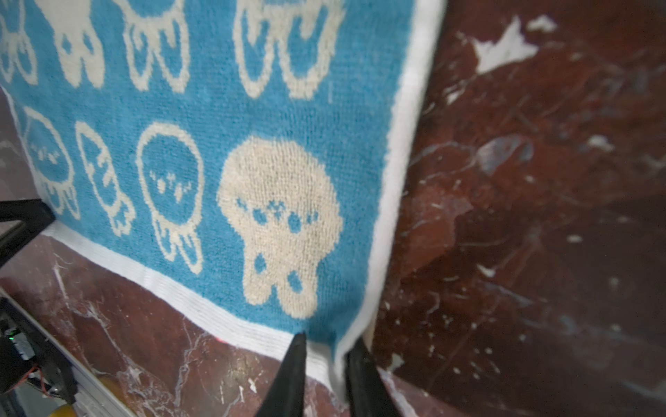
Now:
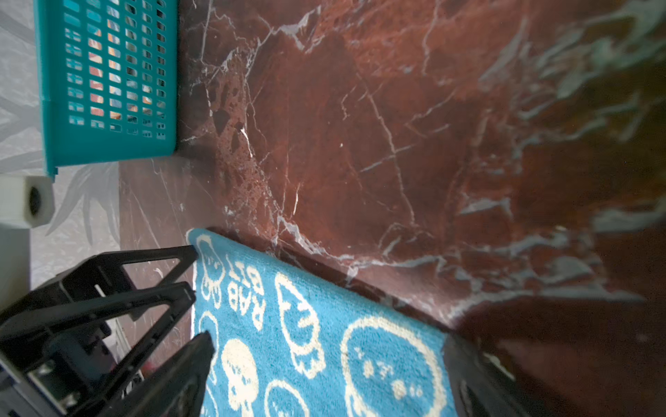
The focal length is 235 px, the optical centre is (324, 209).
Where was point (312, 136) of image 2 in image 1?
out of view
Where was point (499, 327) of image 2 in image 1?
moved
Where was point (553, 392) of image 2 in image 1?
moved
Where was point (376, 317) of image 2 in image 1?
out of view
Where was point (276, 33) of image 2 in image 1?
out of view
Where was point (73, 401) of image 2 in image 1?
out of view
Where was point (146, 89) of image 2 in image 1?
out of view
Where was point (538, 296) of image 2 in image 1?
moved
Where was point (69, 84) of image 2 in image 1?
out of view
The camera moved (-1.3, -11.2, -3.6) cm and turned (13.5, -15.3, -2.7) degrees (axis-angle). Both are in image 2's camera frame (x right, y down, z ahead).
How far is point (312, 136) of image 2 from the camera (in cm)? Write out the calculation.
Same point in image 1: out of view, so can't triangulate
Depth by eye: about 14.4 cm
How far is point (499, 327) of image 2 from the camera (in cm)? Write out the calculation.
Same point in image 1: it moved, so can't triangulate
Depth by eye: about 8.8 cm
